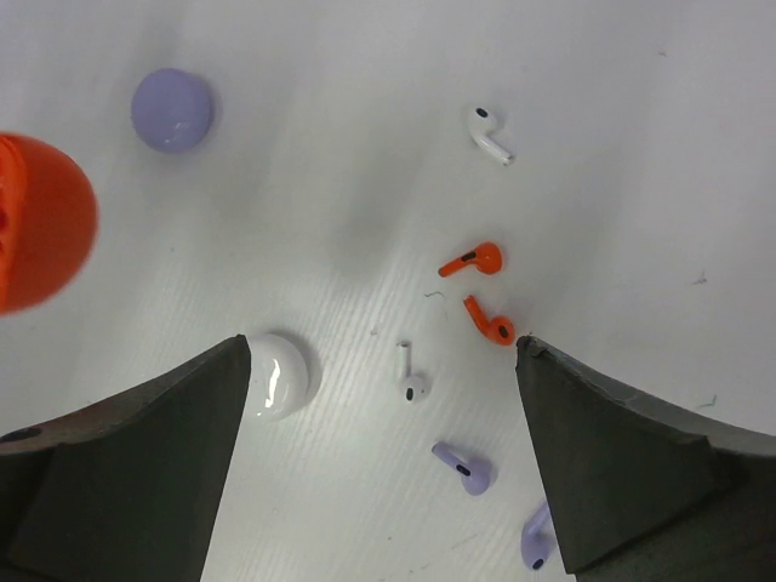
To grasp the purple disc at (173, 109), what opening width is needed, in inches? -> 2 in
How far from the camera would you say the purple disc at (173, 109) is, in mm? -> 274 mm
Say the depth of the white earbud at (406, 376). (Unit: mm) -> 254 mm
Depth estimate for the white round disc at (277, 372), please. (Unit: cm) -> 27 cm
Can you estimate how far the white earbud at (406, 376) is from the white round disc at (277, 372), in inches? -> 3 in
